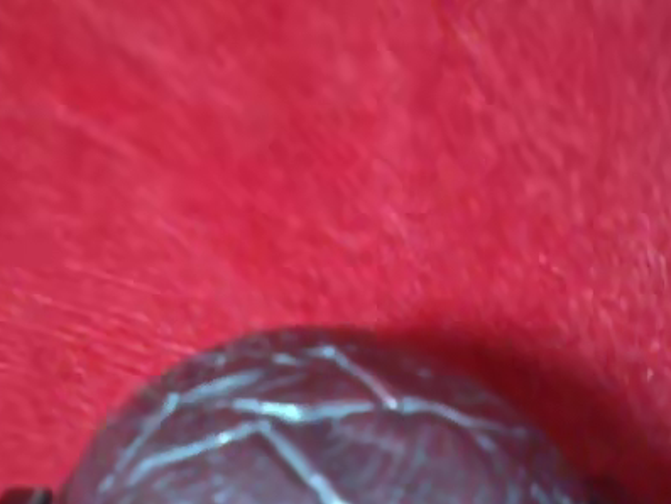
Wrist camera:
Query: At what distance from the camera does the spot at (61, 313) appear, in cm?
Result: 14.7 centimetres, roughly.
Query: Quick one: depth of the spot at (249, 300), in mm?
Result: The spot at (249, 300) sits about 146 millimetres away.
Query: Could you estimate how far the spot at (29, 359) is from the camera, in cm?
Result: 15.0 centimetres, roughly.
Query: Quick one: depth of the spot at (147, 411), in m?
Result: It's about 0.094 metres away.
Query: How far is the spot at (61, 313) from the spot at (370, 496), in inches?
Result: approx 3.1 inches
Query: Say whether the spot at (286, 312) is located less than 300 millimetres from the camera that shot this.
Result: yep
